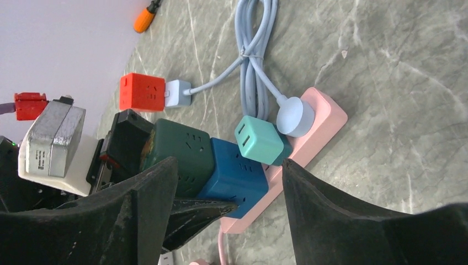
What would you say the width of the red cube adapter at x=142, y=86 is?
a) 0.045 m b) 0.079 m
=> b
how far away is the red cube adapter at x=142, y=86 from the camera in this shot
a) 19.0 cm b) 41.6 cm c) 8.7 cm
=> b
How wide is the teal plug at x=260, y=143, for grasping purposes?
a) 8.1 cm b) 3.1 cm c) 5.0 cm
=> c
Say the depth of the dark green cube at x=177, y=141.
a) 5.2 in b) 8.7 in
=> b
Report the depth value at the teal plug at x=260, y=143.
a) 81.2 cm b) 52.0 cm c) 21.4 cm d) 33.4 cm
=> c
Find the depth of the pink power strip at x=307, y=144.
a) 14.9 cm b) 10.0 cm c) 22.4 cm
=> c
